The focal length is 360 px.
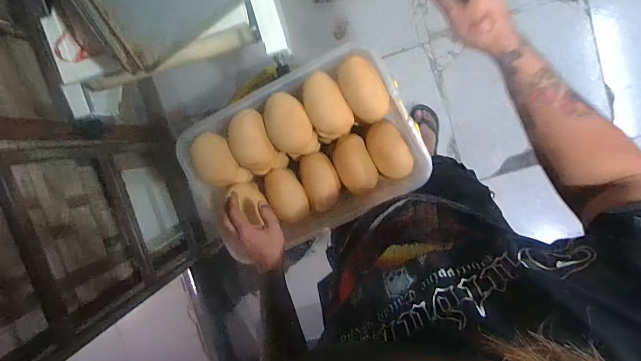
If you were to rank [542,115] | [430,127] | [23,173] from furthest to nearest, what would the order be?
[430,127] → [23,173] → [542,115]

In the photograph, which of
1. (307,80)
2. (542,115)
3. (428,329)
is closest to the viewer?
(428,329)

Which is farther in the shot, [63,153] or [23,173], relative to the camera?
[63,153]

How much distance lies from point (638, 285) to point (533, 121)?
291 mm

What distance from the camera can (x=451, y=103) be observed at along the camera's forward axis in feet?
4.72

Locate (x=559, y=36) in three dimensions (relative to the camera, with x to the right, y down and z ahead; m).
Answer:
(0.877, -0.527, 1.324)

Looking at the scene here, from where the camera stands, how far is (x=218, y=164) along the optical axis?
0.80m

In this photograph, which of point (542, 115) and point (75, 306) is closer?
point (542, 115)

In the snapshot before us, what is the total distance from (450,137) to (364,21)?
58.0 centimetres

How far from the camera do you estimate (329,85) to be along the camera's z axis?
29.89 inches

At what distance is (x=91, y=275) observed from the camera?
3.289 ft

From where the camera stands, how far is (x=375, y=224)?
522mm

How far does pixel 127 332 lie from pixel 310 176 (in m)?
1.43

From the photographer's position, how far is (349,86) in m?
0.76

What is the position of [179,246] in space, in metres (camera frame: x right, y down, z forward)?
(-0.486, 0.225, 1.242)

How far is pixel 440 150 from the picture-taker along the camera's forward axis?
1.51 m

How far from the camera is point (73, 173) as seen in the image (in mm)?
1010

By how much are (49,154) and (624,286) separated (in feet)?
3.75

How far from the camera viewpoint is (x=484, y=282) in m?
0.30

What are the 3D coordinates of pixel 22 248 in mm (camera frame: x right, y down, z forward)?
(-568, 129, 688)

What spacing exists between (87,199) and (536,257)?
45.17 inches

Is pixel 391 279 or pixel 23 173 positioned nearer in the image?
pixel 391 279

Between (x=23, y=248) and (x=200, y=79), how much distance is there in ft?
3.23
